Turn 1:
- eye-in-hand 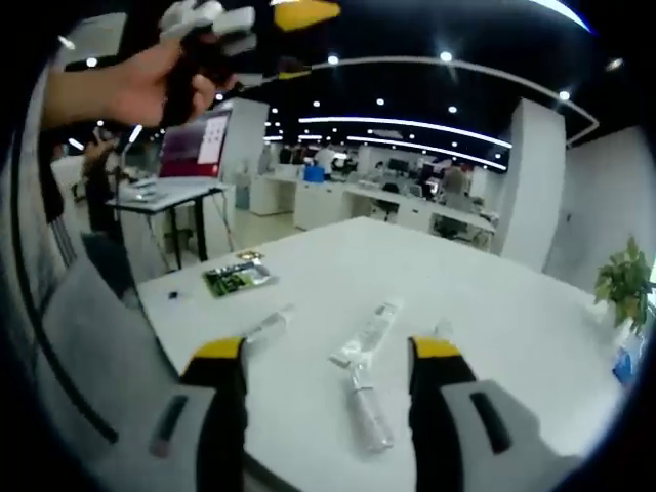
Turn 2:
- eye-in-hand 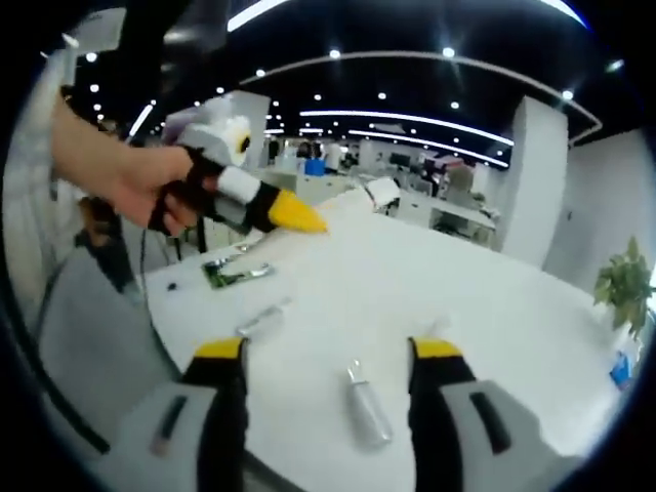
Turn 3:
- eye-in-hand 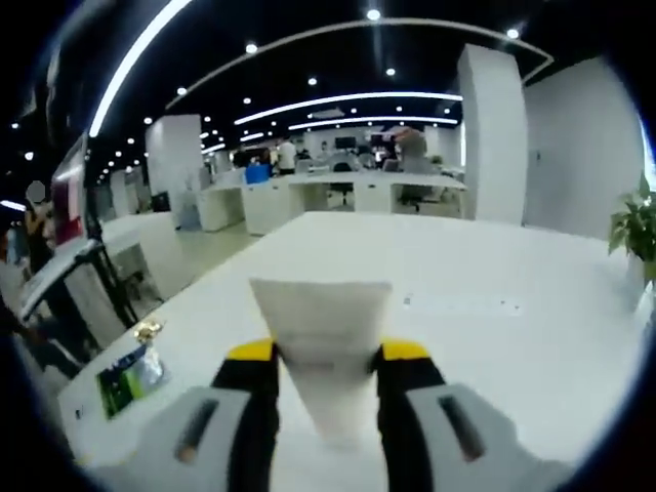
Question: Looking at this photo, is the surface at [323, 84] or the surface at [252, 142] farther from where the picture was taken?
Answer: surface at [252, 142]

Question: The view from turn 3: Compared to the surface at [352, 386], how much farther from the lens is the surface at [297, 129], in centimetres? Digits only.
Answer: 485.2

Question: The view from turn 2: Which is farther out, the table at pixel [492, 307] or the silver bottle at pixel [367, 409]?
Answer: table

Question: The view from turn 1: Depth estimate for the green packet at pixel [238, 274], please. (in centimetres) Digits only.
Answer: 46.6

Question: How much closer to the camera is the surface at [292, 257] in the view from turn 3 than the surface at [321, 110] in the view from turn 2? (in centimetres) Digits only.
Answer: 410.7

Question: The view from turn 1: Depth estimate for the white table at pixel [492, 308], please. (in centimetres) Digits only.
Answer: 42.5

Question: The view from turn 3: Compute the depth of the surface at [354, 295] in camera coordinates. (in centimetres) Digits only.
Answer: 7.6

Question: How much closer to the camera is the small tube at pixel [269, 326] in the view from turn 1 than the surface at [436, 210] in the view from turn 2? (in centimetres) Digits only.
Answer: 186.0

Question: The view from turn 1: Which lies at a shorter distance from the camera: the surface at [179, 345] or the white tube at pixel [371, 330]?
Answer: surface at [179, 345]

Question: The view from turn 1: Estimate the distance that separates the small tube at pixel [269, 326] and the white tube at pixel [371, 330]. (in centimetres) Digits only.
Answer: 17.5

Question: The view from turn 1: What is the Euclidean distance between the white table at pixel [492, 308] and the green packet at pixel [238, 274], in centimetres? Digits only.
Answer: 65.0

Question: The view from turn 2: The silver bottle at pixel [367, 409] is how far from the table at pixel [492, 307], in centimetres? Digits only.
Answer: 44.9

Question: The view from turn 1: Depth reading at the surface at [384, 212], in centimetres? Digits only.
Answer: 382.6

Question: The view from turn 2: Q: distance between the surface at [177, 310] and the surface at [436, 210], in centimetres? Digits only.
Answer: 242.8

